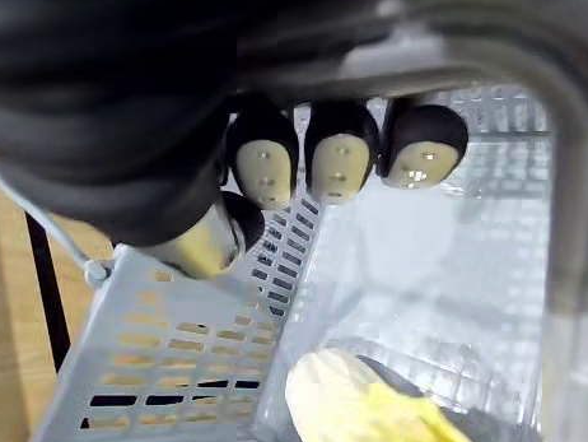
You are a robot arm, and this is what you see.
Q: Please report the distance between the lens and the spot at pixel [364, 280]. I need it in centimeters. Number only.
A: 34.4
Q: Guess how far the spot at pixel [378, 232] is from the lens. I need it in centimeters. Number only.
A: 35.5
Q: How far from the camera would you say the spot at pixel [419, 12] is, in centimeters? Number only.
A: 5.5
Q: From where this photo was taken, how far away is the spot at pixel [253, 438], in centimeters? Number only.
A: 32.5
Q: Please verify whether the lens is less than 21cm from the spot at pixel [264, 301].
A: No
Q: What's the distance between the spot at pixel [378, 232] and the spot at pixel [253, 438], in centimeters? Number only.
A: 20.7
